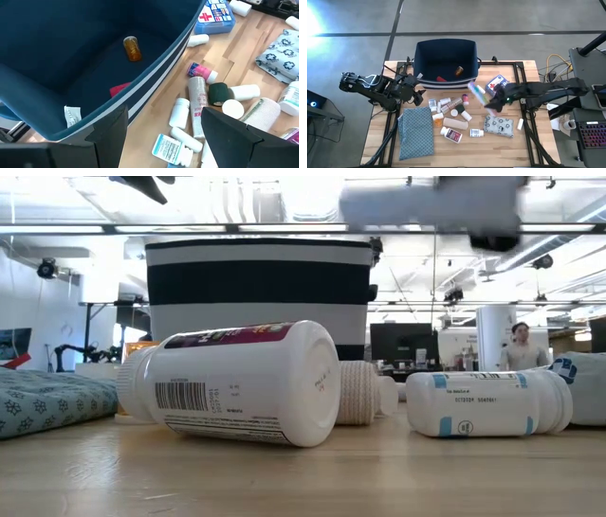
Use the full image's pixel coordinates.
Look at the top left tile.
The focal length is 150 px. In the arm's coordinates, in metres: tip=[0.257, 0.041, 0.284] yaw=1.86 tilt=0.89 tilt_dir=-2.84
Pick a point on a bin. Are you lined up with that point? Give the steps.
Bin: pixel (70, 61)
Where the gripper would land if it went straight down: (158, 154)
Gap right in the picture ≈ -0.230 m
Gap up in the picture ≈ 0.224 m
Picture right, in the arm's axes = (cos(yaw), sin(yaw)) = (cos(1.86), sin(1.86)) = (-0.285, 0.958)
Picture up, in the arm's axes = (-sin(yaw), cos(yaw)) = (-0.958, -0.285)
Move = gap right × picture right + gap up × picture up = -0.230 × (-0.285, 0.958) + 0.224 × (-0.958, -0.285) = (-0.149, -0.284) m
Goal = tip + move = (0.257, 0.041) + (-0.149, -0.284) = (0.108, -0.243) m
Distance to move = √((-0.149)² + (-0.284)²) = 0.321 m
Lined up (within 0.02 m)? 0.321 ≥ 0.02, so no
